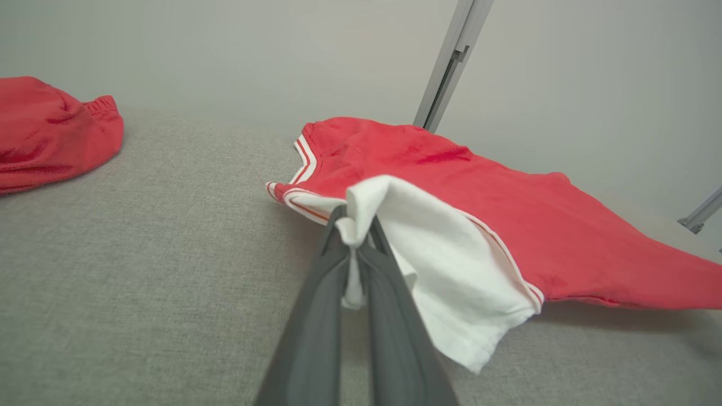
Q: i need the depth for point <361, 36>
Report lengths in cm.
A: It's roughly 56.3 cm from the lens.
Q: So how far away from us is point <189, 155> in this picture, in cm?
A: Depth: 26.7 cm.
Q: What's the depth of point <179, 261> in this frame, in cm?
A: About 17.1 cm.
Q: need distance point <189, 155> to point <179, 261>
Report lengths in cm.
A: About 13.7 cm, straight-line.
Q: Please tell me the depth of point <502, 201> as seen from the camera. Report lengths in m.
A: It's roughly 0.298 m from the lens.
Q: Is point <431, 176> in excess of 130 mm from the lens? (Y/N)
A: Y
